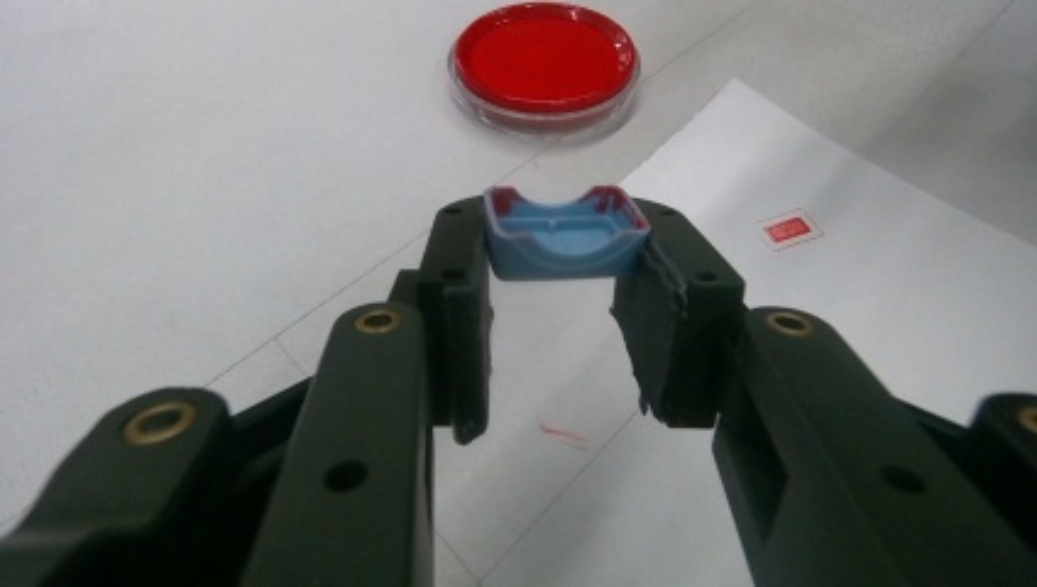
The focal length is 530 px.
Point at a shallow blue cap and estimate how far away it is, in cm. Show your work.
Position in the image: (563, 233)
Edges: (567, 201), (567, 277)
Size in the image = 277 − 201 = 76 px
Actual size ≈ 1.2 cm
Distance from the camera = focal length × actual size ÷ size in the image = 530 × 1.2 ÷ 76 = 8.4 cm
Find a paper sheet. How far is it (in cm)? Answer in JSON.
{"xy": [854, 304], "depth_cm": 16.8}
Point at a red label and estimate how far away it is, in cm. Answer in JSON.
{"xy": [786, 228], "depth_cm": 18.5}
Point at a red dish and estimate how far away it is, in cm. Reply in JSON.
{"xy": [546, 62], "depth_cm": 22.0}
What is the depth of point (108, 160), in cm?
20.4
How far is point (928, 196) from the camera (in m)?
0.19
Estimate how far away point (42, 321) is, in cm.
16.3
